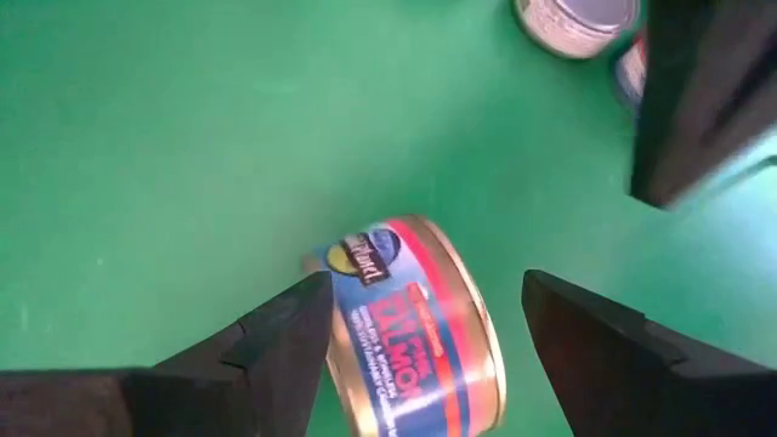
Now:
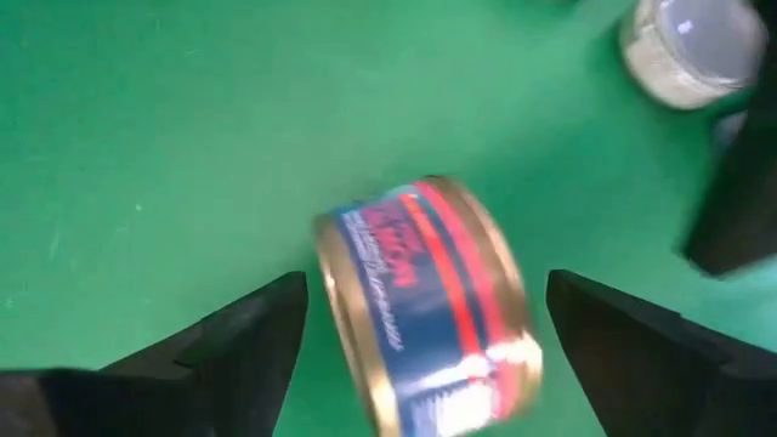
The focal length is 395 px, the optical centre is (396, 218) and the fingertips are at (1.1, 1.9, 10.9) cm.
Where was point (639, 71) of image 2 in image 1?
[538, 30]
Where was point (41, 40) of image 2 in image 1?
out of view
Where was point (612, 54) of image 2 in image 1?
[512, 19]
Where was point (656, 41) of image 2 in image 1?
[547, 2]
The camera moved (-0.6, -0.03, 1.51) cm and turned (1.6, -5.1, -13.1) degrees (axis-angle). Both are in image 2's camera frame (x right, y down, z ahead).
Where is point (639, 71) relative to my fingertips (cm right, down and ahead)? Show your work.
In image 1: (538, 30)
Lens distortion: small
Corrected for the turn = (538, 30) rotated by (-1.6, 5.1, 13.1) degrees = (616, 78)
Disparity in x = 616 − 639 = -23 px
Pixels from centre = 616 − 396 = 220 px
Depth = (focal length × move right − pixels from centre × move ahead) ÷ disparity = (395 × (-0.6) − 220 × 1.51) ÷ (-23) = (-237 − 332.2) ÷ (-23) = -569.2 ÷ (-23) = 24.7 cm
Right of the camera ≈ 15.4 cm
Down from the camera ≈ -9.3 cm
Offset = (right, down, depth) − fingertips = (15.4, -9.3, 24.7) − (1.1, 1.9, 10.9) = (14.3, -11.2, 13.8) cm
Would closing now pinch that exact spot? no
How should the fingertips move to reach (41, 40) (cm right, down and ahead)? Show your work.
In image 1: out of view, so can't triangulate
Depth ≈ 16.3 cm
Right of the camera ≈ -14.8 cm
Down from the camera ≈ -7.4 cm
Offset = (right, down, depth) − fingertips = (-14.8, -7.4, 16.3) − (1.1, 1.9, 10.9) = (-15.9, -9.3, 5.4) cm
Would closing now pinch that exact spot? no
